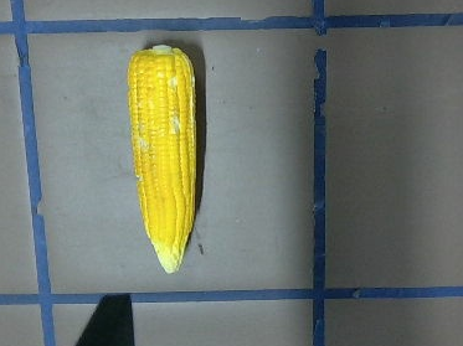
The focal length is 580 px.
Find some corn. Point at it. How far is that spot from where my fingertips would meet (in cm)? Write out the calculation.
Where the fingertips would meet: pixel (303, 305), depth ~ 16.0 cm
Corn: pixel (160, 71), depth ~ 41.8 cm
Forward = object depth - fingertip depth = 41.8 - 16.0 = 25.8 cm
Right of the fingertips ~ -8.4 cm
Down from the fingertips ~ -7.8 cm
Distance = sqrt(forward**2 + right**2 + down**2) = sqrt(25.8**2 + (-8.4)**2 + (-7.8)**2) = 28.2 cm
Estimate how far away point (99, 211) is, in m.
0.487
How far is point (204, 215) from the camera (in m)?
0.489
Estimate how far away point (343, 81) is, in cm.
46.5
